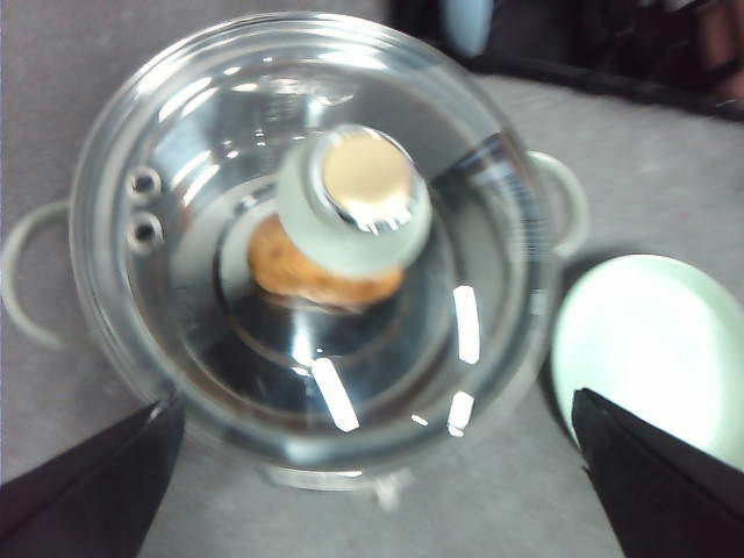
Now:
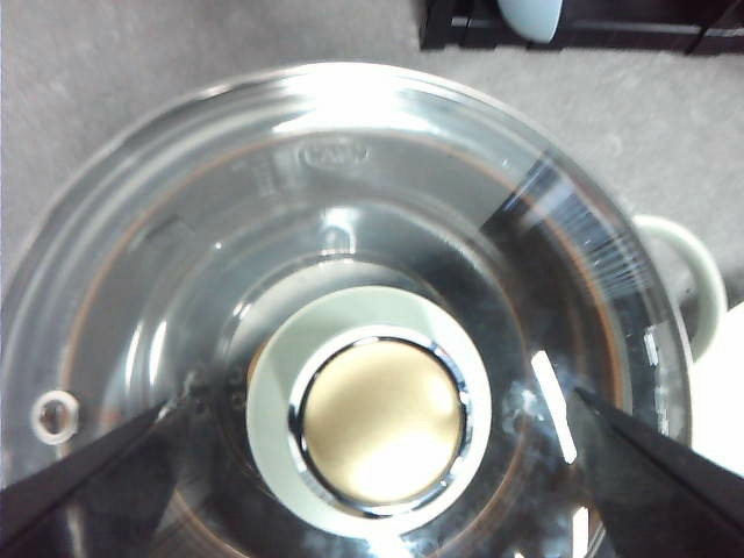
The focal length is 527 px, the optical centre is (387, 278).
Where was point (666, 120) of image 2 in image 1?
[564, 134]
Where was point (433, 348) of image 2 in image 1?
[399, 152]
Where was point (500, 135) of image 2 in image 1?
[445, 83]
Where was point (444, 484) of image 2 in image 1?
[401, 224]
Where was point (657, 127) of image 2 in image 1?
[557, 138]
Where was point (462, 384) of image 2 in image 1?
[415, 175]
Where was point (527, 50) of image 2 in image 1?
[466, 71]
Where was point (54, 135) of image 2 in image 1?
[95, 74]
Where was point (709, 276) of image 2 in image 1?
[575, 199]
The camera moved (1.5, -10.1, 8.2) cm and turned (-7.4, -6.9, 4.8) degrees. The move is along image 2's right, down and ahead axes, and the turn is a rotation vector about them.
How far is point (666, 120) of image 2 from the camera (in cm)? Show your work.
Match in image 1: (564, 134)
Lens distortion: small
Corrected for the turn = (564, 134) rotated by (7.4, 6.9, -4.8) degrees = (632, 29)
Parallax in y = 29 - 120 = -91 px
Pixels from centre = 29 - 278 = -249 px
Depth = (focal length * move down - pixels from centre * move ahead) / parallax = (527 * (-10.1) - (-249) * 8.2) / (-91) = (-5322.7 - (-2041.8)) / (-91) = -3280.9 / (-91) = 36.1 cm
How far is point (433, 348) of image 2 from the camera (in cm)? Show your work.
Match in image 1: (399, 152)
Lens distortion: small
Corrected for the turn = (399, 152) rotated by (7.4, 6.9, -4.8) degrees = (451, 72)
Parallax in y = 72 - 348 = -276 px
Pixels from centre = 72 - 278 = -206 px
Depth = (focal length * move down - pixels from centre * move ahead) / parallax = (527 * (-10.1) - (-206) * 8.2) / (-276) = (-5322.7 - (-1689.2)) / (-276) = -3633.5 / (-276) = 13.2 cm
